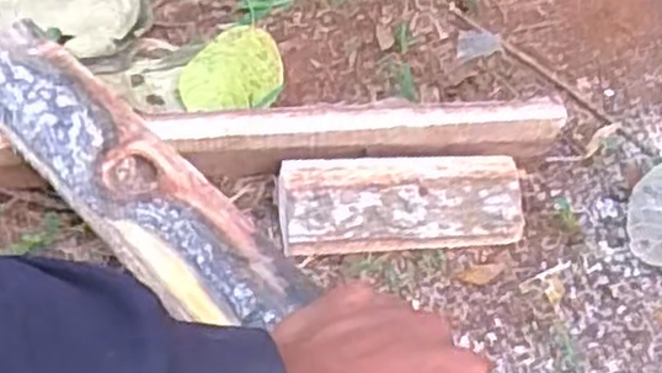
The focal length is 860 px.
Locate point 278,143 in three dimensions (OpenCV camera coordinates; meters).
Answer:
(-0.037, -0.030, 0.607)

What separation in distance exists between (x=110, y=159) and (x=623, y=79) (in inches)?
18.01

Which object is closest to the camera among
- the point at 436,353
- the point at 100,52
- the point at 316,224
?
the point at 436,353

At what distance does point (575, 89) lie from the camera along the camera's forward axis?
0.728 metres

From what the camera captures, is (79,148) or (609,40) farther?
(609,40)

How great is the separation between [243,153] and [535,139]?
218mm

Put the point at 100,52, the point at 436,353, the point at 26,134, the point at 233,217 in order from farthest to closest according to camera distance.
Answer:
the point at 100,52 > the point at 26,134 > the point at 233,217 > the point at 436,353

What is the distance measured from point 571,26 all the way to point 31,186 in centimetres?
49.2

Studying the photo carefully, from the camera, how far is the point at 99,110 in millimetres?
507

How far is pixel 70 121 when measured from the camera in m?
0.503

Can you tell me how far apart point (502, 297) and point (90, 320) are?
0.356 metres

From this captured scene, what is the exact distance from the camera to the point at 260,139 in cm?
60.3

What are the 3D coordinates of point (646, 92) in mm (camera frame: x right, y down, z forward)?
(261, -77, 723)

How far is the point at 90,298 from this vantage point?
1.046 ft

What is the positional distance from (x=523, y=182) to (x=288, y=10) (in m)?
0.281

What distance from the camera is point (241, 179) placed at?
62.9cm

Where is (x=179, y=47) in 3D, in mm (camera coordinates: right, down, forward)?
(-135, -124, 768)

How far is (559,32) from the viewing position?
0.785 metres

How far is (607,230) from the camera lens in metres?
0.635

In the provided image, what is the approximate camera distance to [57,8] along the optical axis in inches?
31.21

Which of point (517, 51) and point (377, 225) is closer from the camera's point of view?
point (377, 225)

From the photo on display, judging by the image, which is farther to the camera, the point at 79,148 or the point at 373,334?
the point at 79,148

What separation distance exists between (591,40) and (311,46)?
9.81 inches
